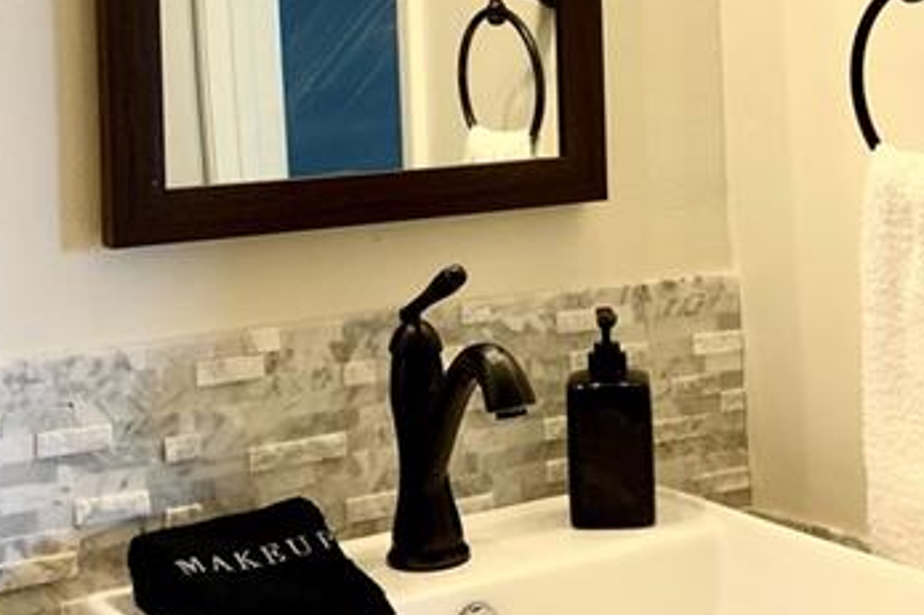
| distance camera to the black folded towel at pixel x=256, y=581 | 1.57 metres |
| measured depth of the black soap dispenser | 1.77 metres |
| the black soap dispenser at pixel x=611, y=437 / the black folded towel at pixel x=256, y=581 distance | 0.33 metres |
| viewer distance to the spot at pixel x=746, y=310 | 1.95 metres |
